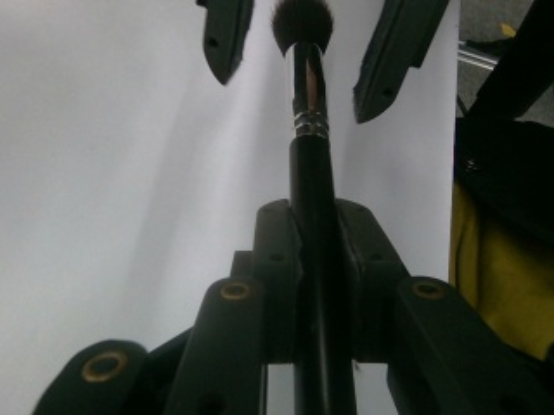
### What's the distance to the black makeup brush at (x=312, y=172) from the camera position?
approx. 9.0 centimeters

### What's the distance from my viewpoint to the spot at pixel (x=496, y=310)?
approx. 24.3 centimeters

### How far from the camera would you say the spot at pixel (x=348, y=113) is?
approx. 21.3 centimeters

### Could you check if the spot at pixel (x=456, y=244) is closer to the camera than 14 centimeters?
no

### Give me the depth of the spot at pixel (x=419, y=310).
approx. 6.1 centimeters

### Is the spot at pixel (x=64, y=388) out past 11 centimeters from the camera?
no

